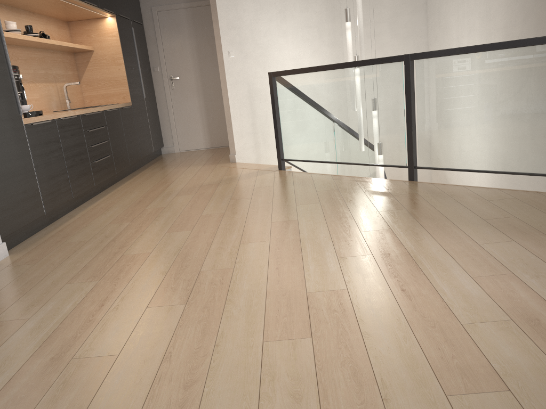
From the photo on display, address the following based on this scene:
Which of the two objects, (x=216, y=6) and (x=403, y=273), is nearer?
(x=403, y=273)

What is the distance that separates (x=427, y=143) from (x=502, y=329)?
2.31m

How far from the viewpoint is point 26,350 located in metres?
1.87

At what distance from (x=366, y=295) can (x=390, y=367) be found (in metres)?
0.51

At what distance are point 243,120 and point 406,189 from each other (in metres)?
2.71

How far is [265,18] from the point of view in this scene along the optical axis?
5849 millimetres

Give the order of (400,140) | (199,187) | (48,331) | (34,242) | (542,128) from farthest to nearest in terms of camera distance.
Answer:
1. (199,187)
2. (400,140)
3. (34,242)
4. (542,128)
5. (48,331)

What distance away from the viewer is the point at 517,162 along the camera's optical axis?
3.27m

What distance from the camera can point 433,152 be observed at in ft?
12.2

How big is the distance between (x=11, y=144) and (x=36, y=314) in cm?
163

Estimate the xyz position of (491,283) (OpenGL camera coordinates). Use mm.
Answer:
(917, -332, -1982)

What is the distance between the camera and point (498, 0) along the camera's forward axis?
15.1 feet

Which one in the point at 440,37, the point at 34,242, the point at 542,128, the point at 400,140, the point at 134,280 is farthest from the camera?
the point at 440,37

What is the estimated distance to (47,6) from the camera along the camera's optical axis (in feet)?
15.4

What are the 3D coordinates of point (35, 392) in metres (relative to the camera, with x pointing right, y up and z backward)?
(-0.80, -0.63, -1.58)

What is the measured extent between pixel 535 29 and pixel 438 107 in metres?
1.29

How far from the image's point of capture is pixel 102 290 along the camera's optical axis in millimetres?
2367

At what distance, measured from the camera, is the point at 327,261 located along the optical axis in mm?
2416

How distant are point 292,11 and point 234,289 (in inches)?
194

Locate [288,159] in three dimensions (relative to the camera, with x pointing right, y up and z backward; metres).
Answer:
(0.16, 0.46, -4.87)

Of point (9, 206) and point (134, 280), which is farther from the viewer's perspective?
point (9, 206)

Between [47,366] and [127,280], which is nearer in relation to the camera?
[47,366]

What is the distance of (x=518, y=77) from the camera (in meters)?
3.13
